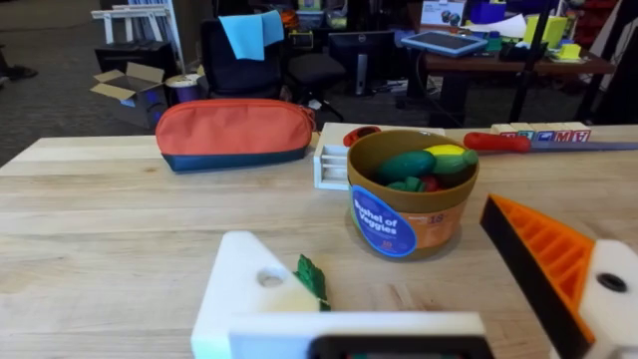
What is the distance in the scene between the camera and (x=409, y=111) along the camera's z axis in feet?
9.360

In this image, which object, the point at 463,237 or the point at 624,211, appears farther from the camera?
the point at 624,211

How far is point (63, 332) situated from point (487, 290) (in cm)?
40.6

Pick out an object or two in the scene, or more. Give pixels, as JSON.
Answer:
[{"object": "dark green vegetable", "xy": [311, 279]}, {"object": "bucket", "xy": [411, 189]}, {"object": "bare white holder", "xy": [249, 289]}]

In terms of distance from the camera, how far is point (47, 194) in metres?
0.515

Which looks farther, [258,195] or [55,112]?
[55,112]

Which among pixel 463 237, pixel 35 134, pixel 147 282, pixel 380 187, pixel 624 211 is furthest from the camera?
pixel 35 134

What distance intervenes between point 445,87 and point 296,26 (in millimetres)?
1860

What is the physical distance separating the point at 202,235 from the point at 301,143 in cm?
21.7

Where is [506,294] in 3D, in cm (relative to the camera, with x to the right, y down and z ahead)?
(18.9, 11.0, 35.9)

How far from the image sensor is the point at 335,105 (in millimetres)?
2983

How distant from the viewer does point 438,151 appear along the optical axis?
1.324ft

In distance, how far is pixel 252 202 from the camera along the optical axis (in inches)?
19.45

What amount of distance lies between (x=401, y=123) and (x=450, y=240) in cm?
235.7

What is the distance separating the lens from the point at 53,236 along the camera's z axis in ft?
1.447

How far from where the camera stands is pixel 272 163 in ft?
1.907

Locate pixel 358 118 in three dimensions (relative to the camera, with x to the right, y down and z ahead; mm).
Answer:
(321, -495, 2762)

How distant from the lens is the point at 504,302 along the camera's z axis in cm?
35.3
